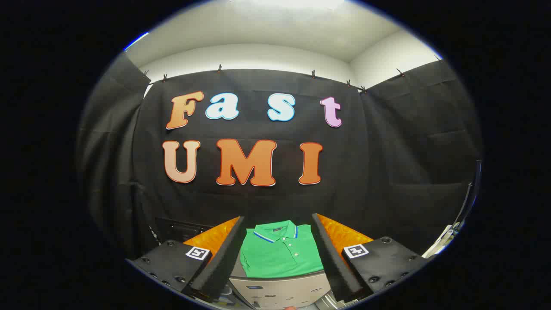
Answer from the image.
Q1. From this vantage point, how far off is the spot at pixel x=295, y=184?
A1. The depth is 890 millimeters.

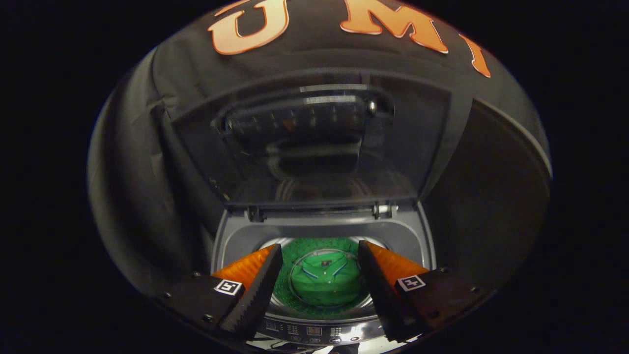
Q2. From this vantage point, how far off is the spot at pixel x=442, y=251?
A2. The depth is 183 millimeters.

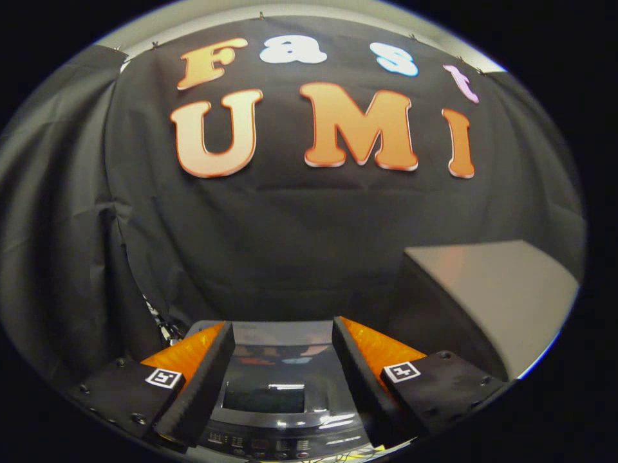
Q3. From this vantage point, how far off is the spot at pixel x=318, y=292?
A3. The depth is 716 millimeters.

